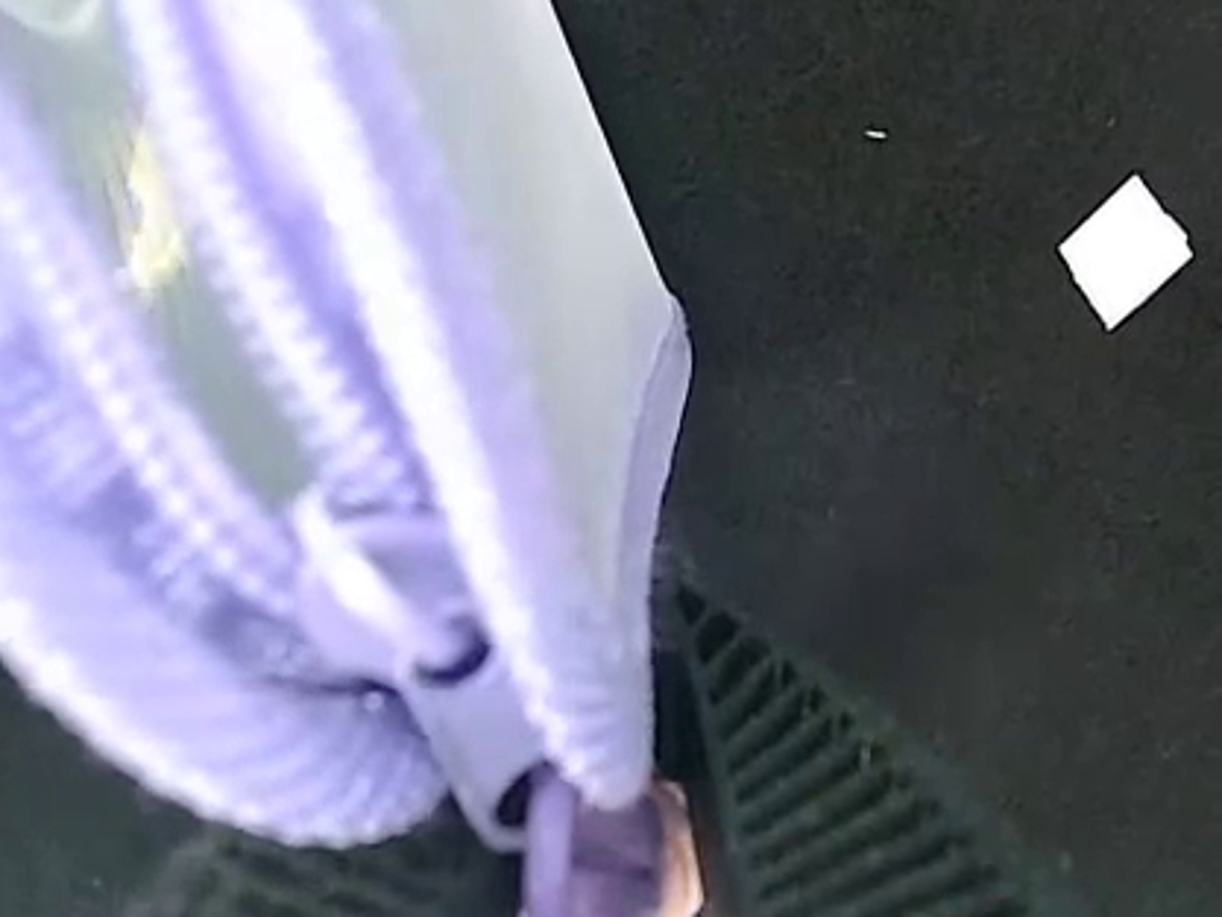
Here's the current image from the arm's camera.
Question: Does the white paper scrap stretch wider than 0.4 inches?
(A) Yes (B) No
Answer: A

